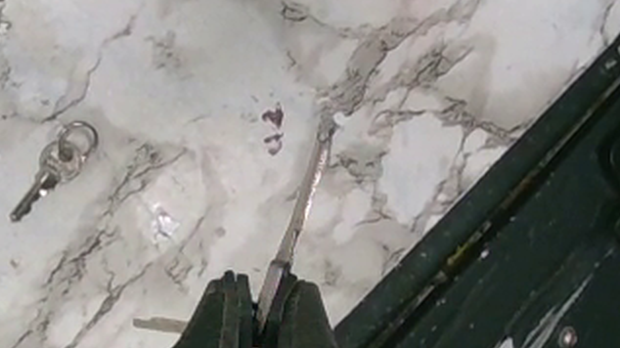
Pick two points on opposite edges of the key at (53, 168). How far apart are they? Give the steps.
Actual size ≈ 4.4 cm
Edge pixels: (10, 218), (91, 127)
Apparent size = √((91 - 10)² + (218 - 127)²) = 122 px
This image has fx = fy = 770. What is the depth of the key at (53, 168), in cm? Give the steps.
Distance = focal length × actual size / apparent size = 770 × 4.4 / 122 = 27.8 cm
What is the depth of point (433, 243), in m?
0.38
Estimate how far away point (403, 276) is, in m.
0.37
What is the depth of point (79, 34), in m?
0.29
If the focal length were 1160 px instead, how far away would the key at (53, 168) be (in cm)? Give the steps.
Distance = focal length × actual size / apparent size = 1160 × 4.4 / 122 = 41.8 cm
